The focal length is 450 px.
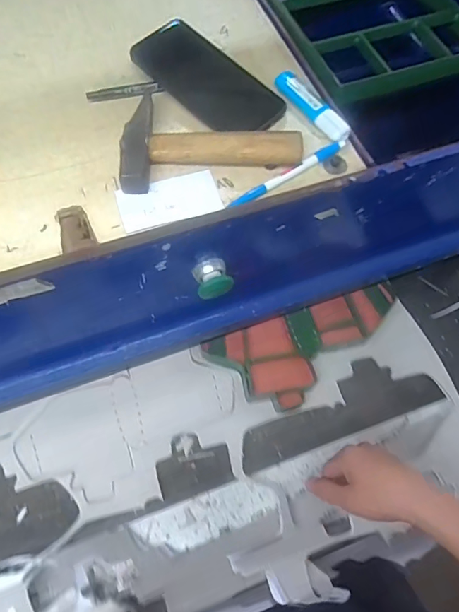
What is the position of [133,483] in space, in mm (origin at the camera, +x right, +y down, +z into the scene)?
(-124, 228, 577)

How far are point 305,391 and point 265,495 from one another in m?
0.149

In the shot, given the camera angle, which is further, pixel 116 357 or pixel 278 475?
pixel 278 475

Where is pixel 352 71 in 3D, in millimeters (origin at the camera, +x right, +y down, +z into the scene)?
(143, -273, 525)

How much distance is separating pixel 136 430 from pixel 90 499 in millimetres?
100

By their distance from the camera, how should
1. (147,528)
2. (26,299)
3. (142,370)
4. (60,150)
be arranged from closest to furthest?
(26,299)
(60,150)
(147,528)
(142,370)

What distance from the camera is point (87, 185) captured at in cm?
42.0

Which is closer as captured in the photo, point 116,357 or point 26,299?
point 26,299

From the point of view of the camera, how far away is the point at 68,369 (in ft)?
1.775

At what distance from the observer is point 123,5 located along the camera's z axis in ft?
1.734

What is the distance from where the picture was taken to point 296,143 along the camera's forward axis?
1.354 ft

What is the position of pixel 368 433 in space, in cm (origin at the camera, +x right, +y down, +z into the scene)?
(20.4, 18.7, 65.9)

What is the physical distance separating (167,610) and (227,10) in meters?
0.695

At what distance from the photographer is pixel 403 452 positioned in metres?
0.634

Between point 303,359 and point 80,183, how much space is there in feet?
1.251

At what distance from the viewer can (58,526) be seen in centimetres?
56.4

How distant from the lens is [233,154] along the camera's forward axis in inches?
16.21

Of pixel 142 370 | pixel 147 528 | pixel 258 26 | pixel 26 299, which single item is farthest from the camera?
pixel 142 370

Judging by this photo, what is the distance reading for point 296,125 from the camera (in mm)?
459

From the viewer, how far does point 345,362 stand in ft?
2.115

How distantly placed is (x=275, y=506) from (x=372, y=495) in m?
0.179

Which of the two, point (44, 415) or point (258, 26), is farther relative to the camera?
point (44, 415)

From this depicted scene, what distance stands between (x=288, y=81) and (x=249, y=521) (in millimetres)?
533
